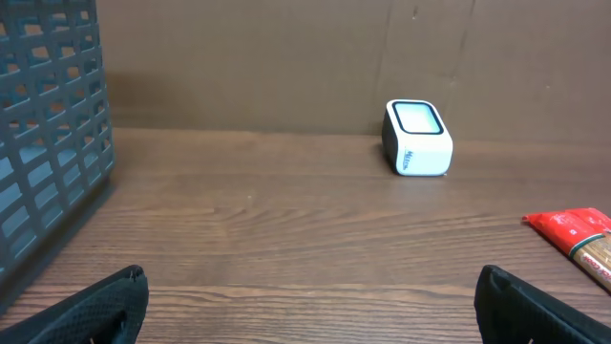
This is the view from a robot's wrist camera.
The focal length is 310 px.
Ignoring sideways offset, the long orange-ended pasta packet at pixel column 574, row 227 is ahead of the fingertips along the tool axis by 221 mm.
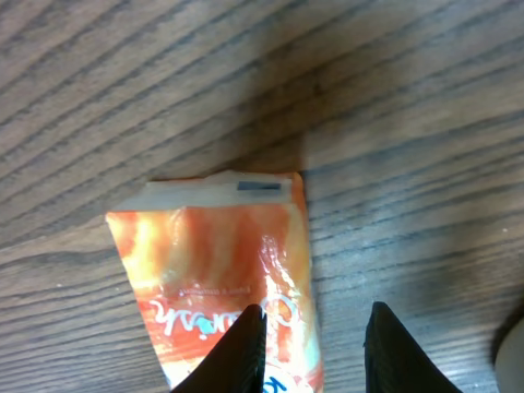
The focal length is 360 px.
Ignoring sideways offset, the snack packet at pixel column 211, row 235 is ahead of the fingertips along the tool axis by 6 mm.
